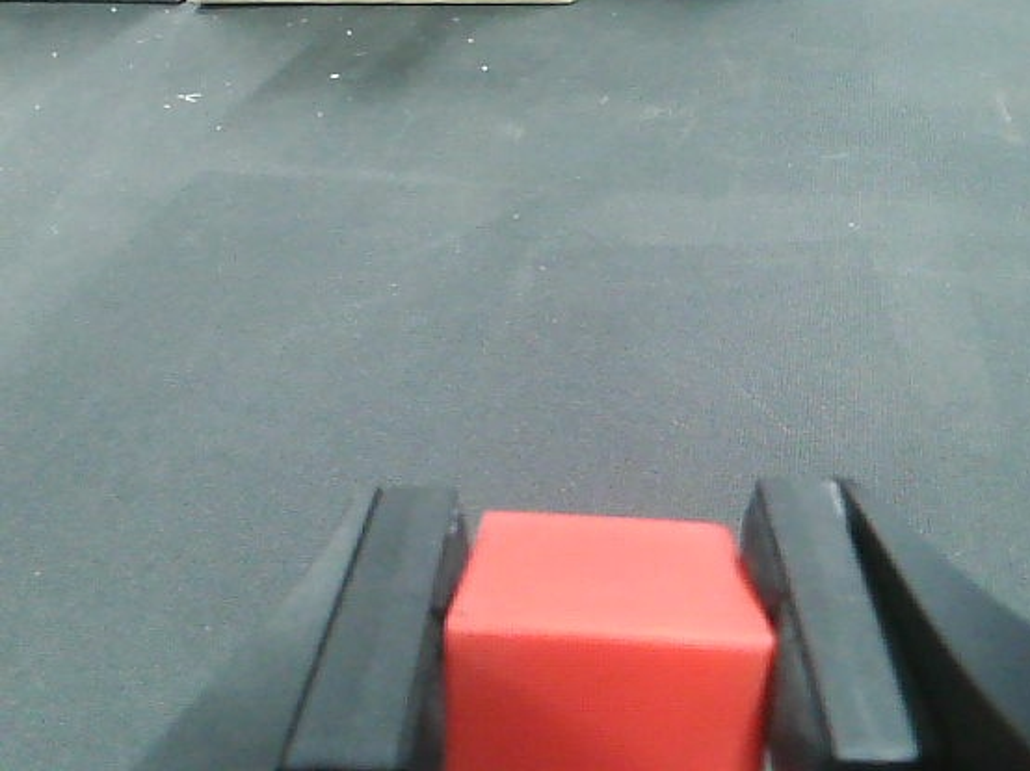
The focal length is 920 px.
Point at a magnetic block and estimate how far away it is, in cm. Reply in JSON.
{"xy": [608, 640], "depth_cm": 9.0}
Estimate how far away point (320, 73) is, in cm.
88.9
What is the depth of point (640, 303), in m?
0.579
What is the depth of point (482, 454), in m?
0.484
